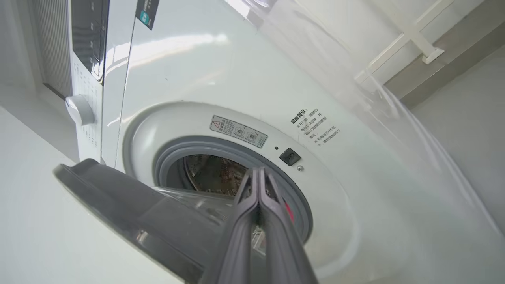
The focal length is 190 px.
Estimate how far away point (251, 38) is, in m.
0.175
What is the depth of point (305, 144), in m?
0.218
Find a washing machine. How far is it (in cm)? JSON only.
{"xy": [221, 71], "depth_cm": 20.3}
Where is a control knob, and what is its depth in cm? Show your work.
Pixel: (80, 110)
Endpoints: (73, 95), (87, 124)
Size in pixels = √((87 − 73)² + (124 − 95)²) = 32 px
Real size ≈ 5.2 cm
Depth = focal length × real size / size in pixels = 190 × 5.2 / 32 = 30.9 cm
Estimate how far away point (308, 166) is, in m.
0.256
